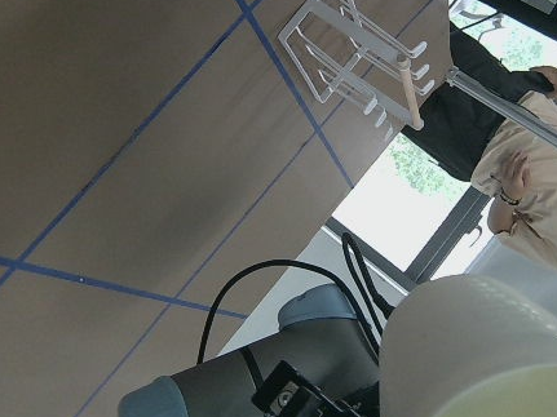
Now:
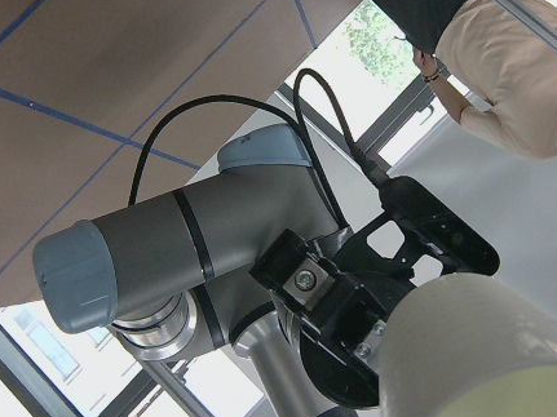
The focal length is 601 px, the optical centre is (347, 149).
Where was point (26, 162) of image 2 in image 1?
[77, 333]
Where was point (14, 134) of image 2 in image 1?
[66, 309]
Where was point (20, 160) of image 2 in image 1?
[71, 332]
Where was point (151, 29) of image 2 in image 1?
[192, 195]
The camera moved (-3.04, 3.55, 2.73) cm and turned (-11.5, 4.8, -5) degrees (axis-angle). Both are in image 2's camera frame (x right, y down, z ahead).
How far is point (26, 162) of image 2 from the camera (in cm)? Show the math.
Same point in image 1: (77, 333)
Lens distortion: small
Without the rotation = (77, 333) rotated by (11.5, -4.8, 5) degrees = (15, 186)
Shift in y = 186 - 162 = 24 px
Pixels from centre = 186 - 149 = 37 px
Depth = (focal length * move down - pixels from centre * move ahead) / shift = (601 * 3.55 - 37 * 2.73) / 24 = (2133.55 - 101.01) / 24 = 2032.54 / 24 = 84.7 cm
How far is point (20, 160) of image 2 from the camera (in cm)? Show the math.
Same point in image 1: (71, 332)
Lens distortion: small
Without the rotation = (71, 332) rotated by (11.5, -4.8, 5) degrees = (9, 185)
Shift in y = 185 - 160 = 25 px
Pixels from centre = 185 - 149 = 36 px
Depth = (focal length * move down - pixels from centre * move ahead) / shift = (601 * 3.55 - 36 * 2.73) / 25 = (2133.55 - 98.28) / 25 = 2035.27 / 25 = 81.4 cm
